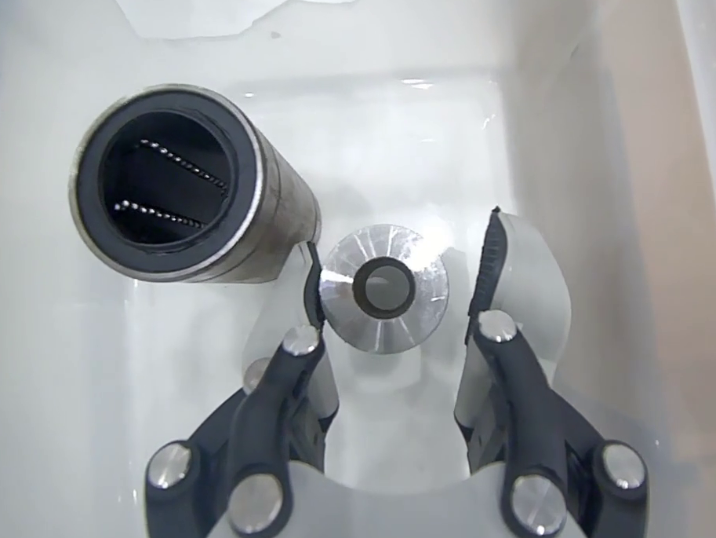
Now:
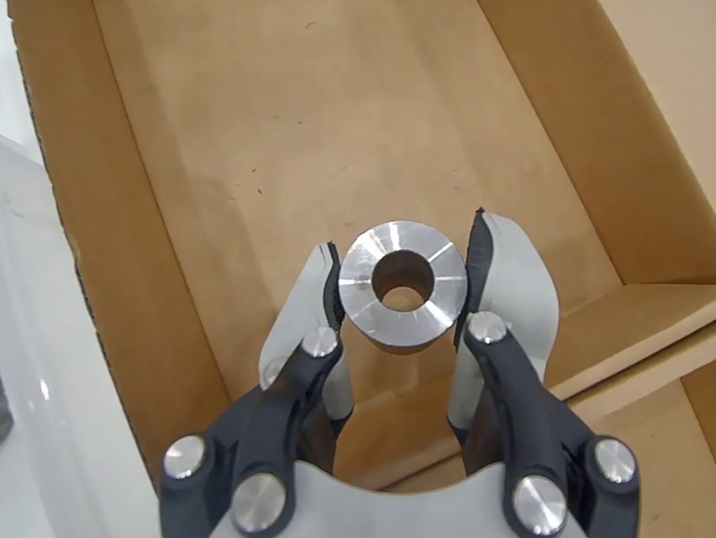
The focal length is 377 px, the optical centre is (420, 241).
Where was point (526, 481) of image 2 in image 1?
on the gripper
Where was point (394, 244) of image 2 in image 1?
moved
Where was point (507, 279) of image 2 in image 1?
moved
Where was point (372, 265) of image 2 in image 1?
moved
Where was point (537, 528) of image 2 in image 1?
on the gripper
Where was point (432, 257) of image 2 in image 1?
moved
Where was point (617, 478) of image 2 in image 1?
on the gripper
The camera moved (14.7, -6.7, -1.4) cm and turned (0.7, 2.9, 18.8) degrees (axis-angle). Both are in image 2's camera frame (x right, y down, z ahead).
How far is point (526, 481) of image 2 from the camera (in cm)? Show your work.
Match in image 1: it moves with the camera, so can't triangulate
Estimated depth ≈ 5.8 cm
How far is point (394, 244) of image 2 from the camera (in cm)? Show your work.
Match in image 1: it moved, so can't triangulate
Estimated depth ≈ 11.4 cm
